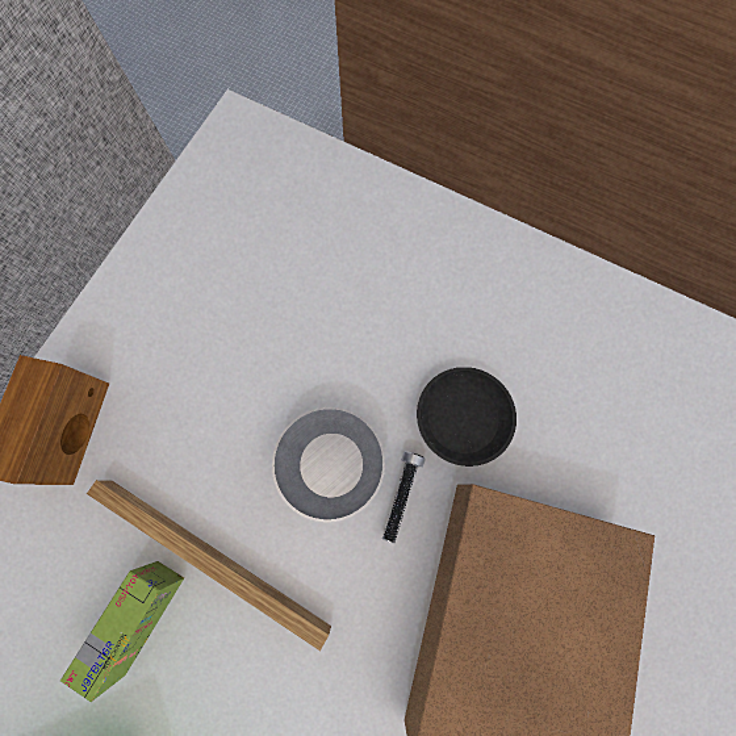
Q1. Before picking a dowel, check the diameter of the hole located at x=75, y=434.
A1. 33 mm

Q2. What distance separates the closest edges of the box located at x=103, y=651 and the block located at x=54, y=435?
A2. 94 mm

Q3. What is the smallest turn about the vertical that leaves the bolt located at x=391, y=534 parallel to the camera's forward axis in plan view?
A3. 18 deg

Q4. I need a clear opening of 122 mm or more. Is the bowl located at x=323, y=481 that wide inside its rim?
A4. nope

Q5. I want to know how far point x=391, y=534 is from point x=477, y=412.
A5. 121 mm

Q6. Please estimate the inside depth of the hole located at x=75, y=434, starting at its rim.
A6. 14 mm

